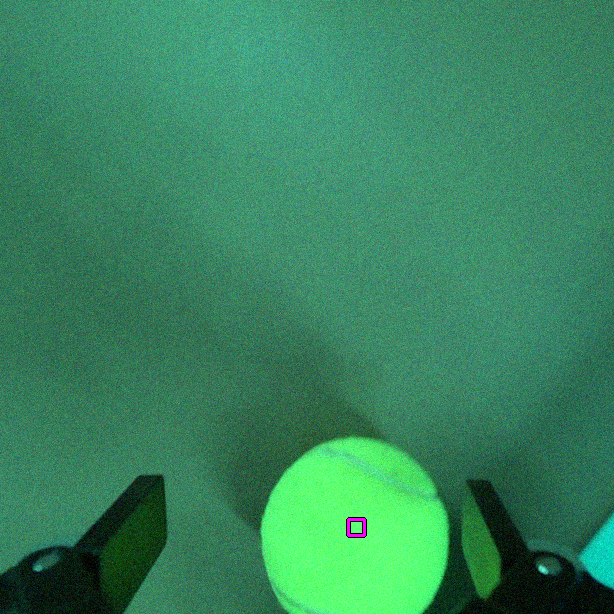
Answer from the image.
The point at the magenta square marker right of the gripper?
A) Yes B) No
A
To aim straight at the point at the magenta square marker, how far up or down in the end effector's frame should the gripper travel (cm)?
0.6 cm down
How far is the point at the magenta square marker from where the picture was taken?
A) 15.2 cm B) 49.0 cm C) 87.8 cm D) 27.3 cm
A
